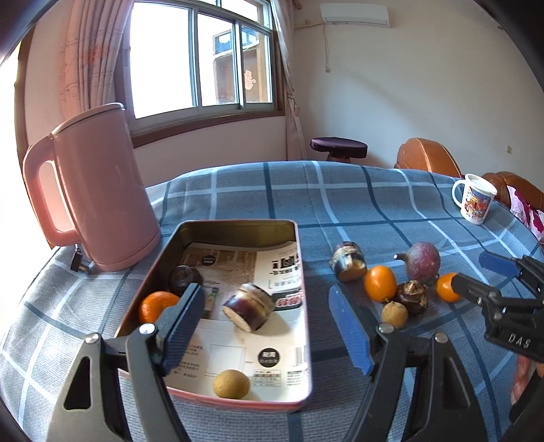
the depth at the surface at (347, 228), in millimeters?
Approx. 315 mm.
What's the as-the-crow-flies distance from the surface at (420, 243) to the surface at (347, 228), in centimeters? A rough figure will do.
Approx. 13 cm.
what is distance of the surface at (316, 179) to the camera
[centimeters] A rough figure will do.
Approx. 39 cm.
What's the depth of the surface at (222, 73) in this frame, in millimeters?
Approx. 1311 mm.
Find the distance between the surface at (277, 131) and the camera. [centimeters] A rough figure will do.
Approx. 208 cm.
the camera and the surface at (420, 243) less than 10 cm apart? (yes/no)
No.
